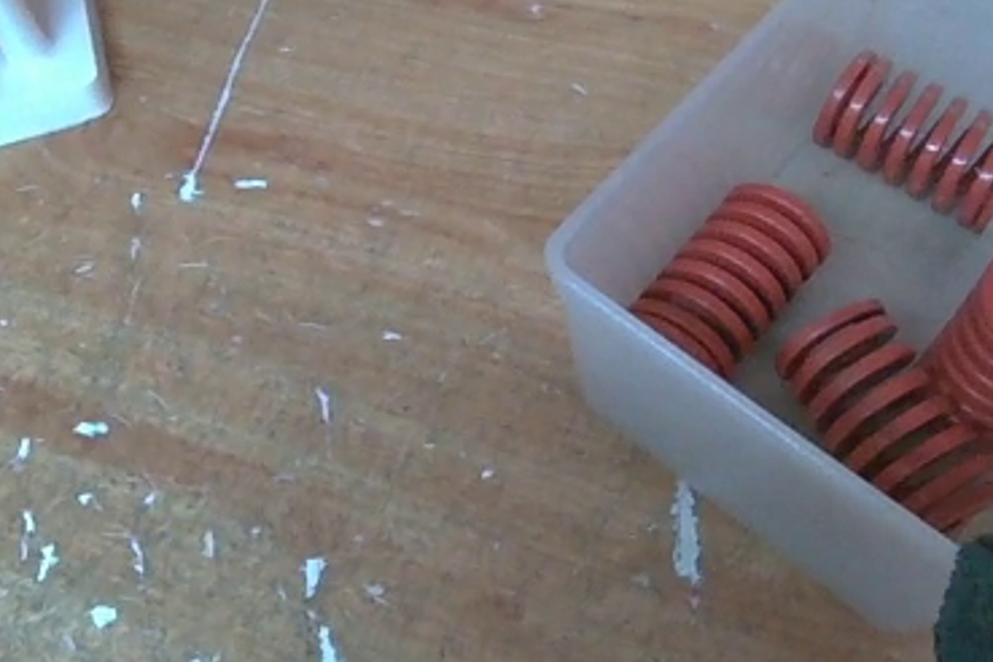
Quick check: fingertips to the longest spring located at column 935, row 154, along the approach axis, how far? Answer in cm.
The longest spring located at column 935, row 154: 18.2 centimeters.

do i go right to grab the longest spring located at column 935, row 154?
yes

